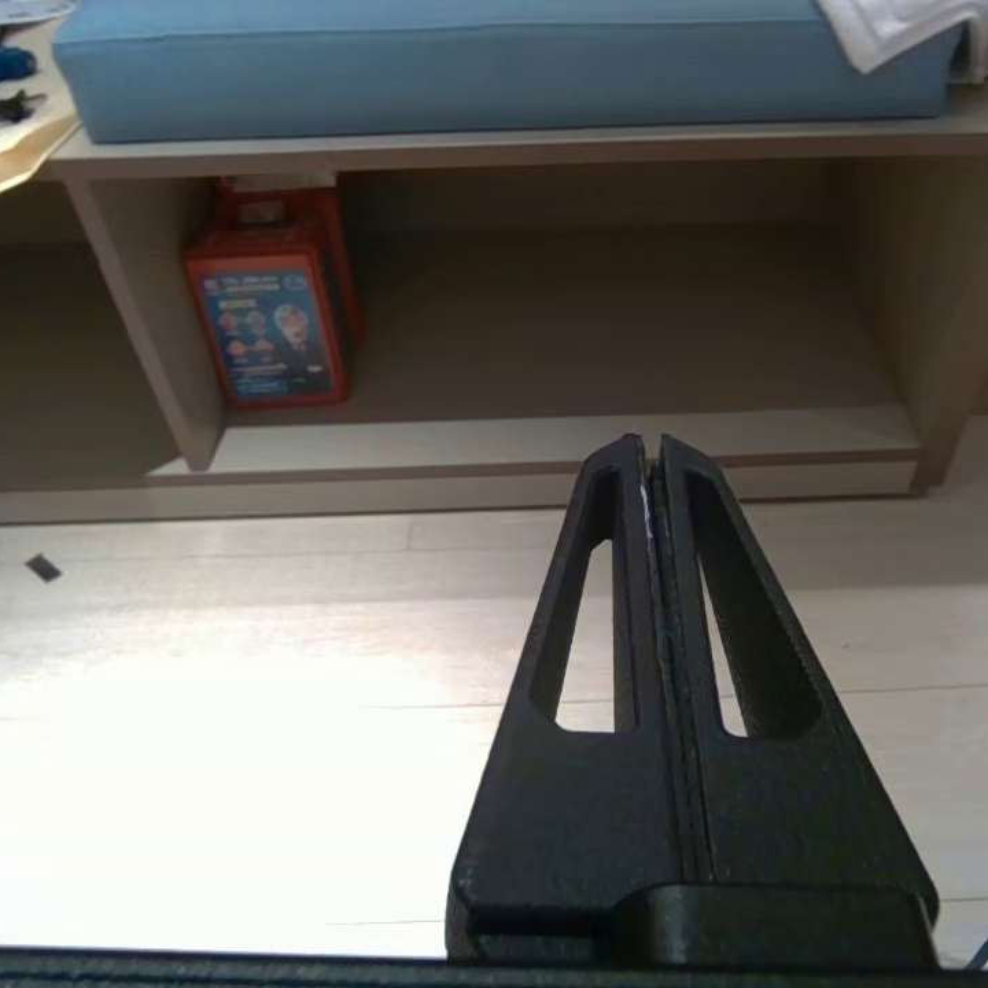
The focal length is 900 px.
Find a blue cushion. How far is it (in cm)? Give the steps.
Pixel: (191, 70)
Endpoints: (62, 70), (947, 70)
Size in the image = 947 - 62 = 885 px
True size: about 68.8 cm
Distance = focal length * true size / size in the image = 900 * 68.8 / 885 = 70.0 cm
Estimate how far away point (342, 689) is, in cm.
85.5
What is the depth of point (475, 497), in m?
0.994
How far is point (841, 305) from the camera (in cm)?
114.5
